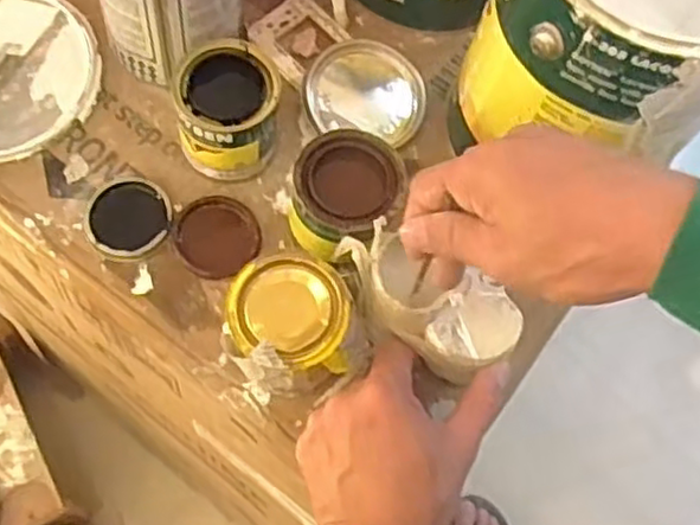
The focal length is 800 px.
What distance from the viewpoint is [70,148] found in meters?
0.582

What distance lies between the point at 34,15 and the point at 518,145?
0.424 meters

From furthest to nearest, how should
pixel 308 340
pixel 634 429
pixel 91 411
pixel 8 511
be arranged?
pixel 634 429 → pixel 91 411 → pixel 8 511 → pixel 308 340

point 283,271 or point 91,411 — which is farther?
point 91,411

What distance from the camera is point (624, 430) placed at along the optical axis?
155.0cm

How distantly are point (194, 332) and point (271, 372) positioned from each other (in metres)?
0.102

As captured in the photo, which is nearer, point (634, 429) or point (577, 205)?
point (577, 205)

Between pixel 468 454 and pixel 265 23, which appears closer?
pixel 468 454

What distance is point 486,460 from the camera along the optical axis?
1610 mm

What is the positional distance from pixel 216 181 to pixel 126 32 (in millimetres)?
125

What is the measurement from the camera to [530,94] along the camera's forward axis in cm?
49.8

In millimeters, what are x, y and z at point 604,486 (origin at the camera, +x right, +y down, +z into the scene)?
(476, 420, 1569)

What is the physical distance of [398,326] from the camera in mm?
500

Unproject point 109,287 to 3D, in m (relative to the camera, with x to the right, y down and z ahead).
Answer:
(-0.168, 0.017, 0.552)

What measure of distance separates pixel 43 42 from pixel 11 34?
0.026 metres

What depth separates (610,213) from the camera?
0.342 metres

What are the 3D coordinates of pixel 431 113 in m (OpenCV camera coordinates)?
(0.063, -0.117, 0.631)

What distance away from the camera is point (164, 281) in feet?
1.820

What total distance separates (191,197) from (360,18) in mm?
208

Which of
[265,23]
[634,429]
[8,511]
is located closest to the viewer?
[265,23]

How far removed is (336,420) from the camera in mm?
472

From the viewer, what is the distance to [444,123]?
628mm

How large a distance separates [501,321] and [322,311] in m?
0.115
